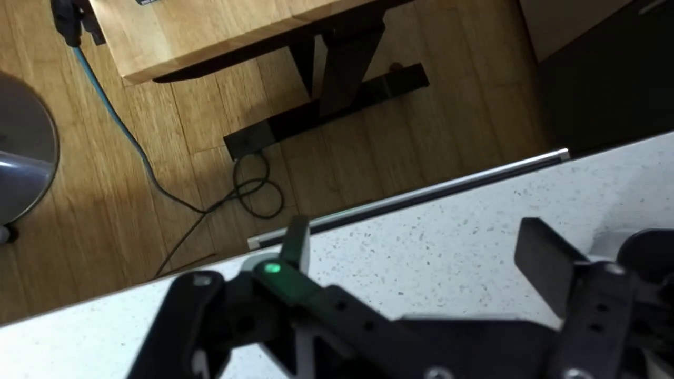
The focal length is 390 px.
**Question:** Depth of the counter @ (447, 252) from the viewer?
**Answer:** It's about 302 millimetres away.

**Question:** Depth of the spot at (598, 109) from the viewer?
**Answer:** It's about 1011 millimetres away.

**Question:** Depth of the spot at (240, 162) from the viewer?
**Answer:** It's about 1170 millimetres away.

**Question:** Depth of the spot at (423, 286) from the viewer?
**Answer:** It's about 299 millimetres away.

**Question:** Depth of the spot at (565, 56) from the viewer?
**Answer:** It's about 1080 millimetres away.

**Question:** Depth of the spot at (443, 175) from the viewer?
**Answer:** It's about 1211 millimetres away.

